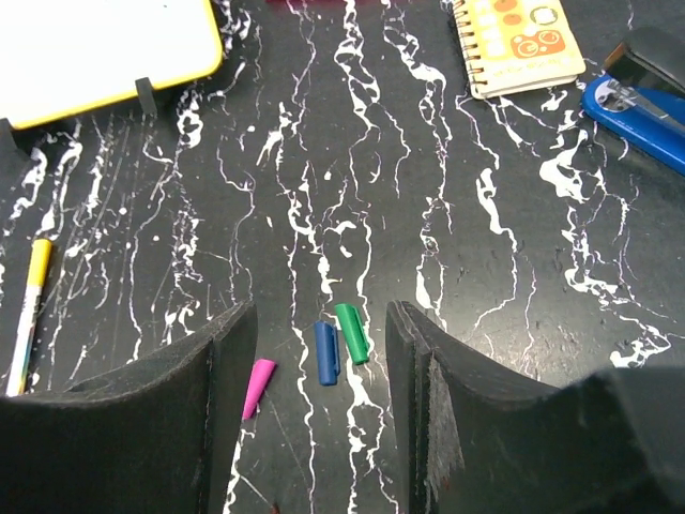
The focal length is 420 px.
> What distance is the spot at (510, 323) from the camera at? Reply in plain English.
Seen from the camera, the spot at (510, 323) lies at a depth of 0.274m.
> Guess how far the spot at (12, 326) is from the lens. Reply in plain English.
As far as I can tell, the spot at (12, 326) is 0.357m from the camera.
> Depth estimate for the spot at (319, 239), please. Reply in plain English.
The camera is separated from the spot at (319, 239) by 0.323m.
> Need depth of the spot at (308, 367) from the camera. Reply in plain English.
The spot at (308, 367) appears at a camera distance of 0.292m.
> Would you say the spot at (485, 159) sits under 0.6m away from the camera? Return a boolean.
True
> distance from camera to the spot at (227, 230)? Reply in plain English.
From the viewpoint of this photo, the spot at (227, 230) is 0.343m away.
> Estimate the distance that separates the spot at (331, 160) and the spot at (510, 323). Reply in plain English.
As the crow flies, the spot at (331, 160) to the spot at (510, 323) is 0.185m.
